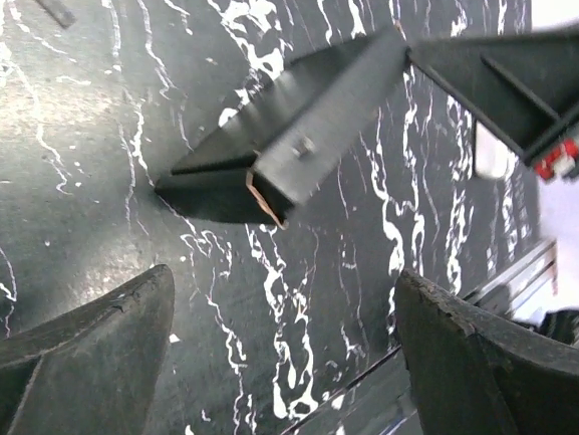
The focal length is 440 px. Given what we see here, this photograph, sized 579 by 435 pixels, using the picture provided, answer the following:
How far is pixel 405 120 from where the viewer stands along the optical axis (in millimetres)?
382

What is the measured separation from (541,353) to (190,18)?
0.749 feet

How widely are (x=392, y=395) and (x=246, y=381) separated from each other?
176mm

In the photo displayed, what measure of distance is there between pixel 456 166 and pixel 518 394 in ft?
1.350

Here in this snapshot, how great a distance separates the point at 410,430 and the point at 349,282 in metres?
0.179

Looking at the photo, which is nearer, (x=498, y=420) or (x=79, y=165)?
(x=498, y=420)

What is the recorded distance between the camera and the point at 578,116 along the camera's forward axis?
0.199 meters

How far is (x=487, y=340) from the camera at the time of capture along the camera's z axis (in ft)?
0.270

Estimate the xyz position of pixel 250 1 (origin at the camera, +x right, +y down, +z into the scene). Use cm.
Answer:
(-2.4, -13.0, 26.1)

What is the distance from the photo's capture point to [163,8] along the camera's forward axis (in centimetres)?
22.3

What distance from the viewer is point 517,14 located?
0.554 m

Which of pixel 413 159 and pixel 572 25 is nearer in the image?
pixel 572 25

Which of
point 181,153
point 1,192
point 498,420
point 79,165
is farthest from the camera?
point 181,153

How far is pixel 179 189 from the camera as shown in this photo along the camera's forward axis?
8.23 inches

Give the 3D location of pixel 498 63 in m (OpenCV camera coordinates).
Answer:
(0.102, -0.075, 0.212)

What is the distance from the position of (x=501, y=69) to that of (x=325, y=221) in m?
0.149

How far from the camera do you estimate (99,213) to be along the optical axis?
8.04 inches

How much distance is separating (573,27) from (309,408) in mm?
275

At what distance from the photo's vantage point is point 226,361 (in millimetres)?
257

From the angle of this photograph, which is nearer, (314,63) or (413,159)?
(314,63)

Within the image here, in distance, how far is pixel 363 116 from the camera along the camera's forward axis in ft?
0.655

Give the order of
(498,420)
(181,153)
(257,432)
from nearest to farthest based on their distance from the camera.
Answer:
(498,420) → (181,153) → (257,432)

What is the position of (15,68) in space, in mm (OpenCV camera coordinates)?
(-114, -62, 179)
